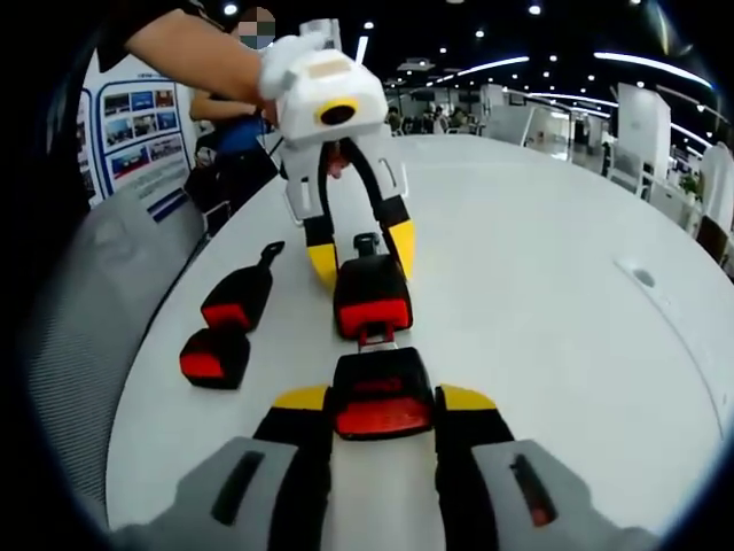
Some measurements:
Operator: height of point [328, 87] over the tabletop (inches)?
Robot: 6.2 inches
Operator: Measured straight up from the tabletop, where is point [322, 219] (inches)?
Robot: 2.6 inches
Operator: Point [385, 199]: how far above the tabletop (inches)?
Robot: 2.7 inches
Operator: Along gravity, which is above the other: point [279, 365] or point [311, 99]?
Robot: Point [311, 99]
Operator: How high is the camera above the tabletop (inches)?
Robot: 5.3 inches
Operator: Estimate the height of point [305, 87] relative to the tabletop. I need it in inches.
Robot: 6.3 inches
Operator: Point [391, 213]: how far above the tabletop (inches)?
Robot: 2.3 inches
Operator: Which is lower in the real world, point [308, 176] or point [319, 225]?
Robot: Point [319, 225]
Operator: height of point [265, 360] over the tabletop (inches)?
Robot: 0.0 inches
